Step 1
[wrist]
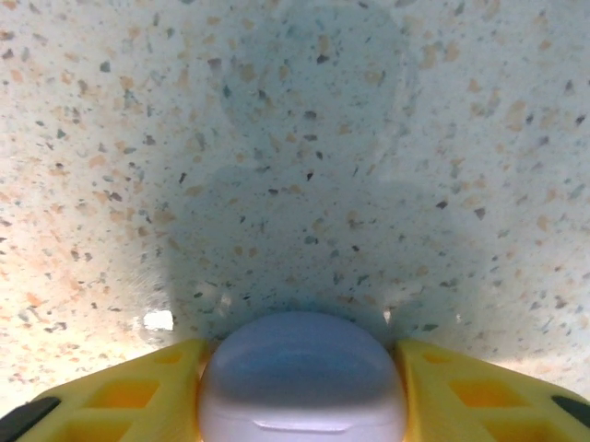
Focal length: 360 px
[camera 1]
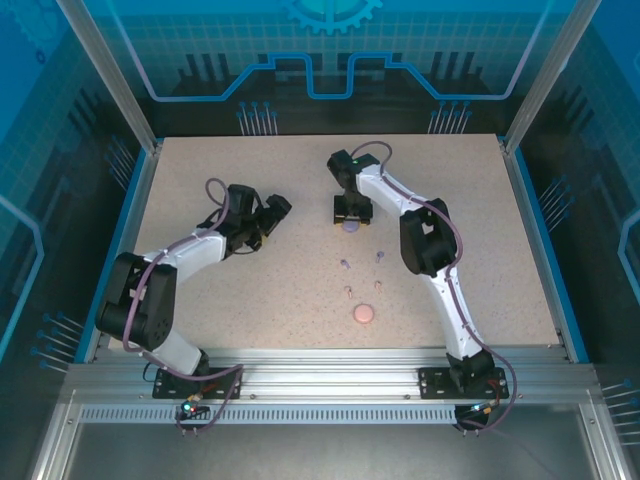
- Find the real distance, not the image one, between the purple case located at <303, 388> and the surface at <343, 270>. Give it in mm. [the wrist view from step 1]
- 27 millimeters
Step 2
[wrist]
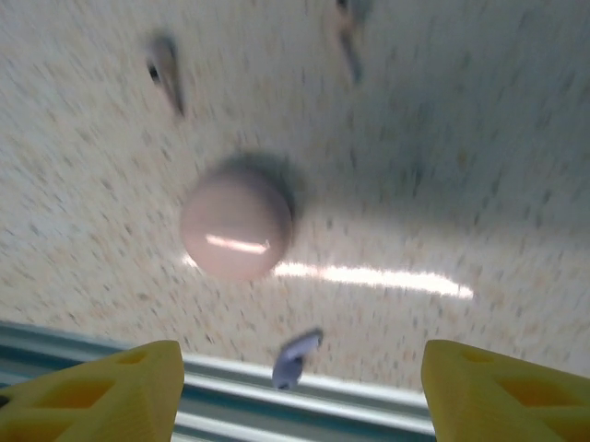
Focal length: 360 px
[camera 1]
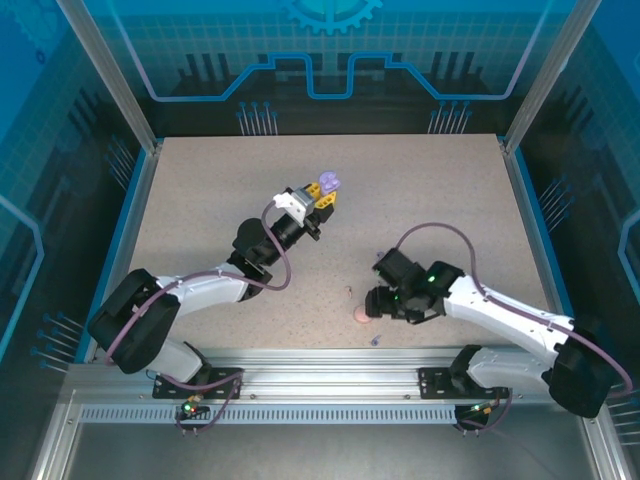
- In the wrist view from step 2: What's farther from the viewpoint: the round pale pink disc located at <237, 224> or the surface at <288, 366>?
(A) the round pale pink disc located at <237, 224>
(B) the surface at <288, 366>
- B
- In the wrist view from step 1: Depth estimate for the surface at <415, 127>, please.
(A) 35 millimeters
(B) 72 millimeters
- B
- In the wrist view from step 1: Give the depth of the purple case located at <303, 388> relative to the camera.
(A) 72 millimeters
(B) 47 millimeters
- A
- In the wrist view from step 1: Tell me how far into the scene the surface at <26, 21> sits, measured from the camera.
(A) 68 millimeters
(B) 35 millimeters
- A
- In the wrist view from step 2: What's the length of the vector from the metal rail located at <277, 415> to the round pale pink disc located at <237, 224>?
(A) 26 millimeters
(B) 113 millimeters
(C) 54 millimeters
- B
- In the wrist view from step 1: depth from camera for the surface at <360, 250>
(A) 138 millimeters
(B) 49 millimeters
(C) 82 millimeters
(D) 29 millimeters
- C
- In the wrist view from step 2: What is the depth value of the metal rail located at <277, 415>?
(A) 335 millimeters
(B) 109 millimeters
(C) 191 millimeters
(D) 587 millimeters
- C
